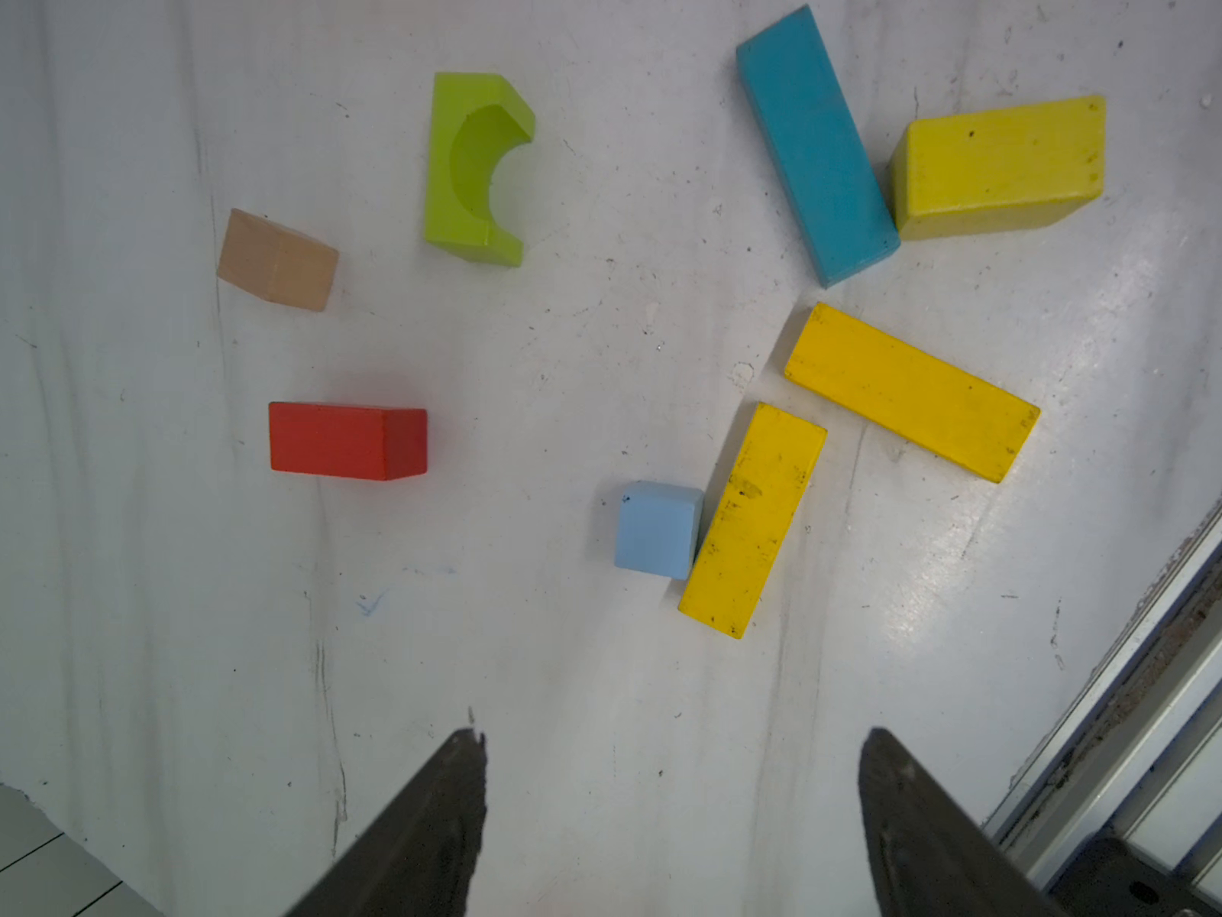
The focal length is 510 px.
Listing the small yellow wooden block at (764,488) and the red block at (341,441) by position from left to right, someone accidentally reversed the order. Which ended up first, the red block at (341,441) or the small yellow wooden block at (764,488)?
the small yellow wooden block

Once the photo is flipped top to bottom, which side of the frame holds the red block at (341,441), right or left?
left

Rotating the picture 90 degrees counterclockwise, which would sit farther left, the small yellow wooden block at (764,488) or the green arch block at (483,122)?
the green arch block

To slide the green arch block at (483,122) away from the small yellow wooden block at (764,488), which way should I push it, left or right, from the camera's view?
left

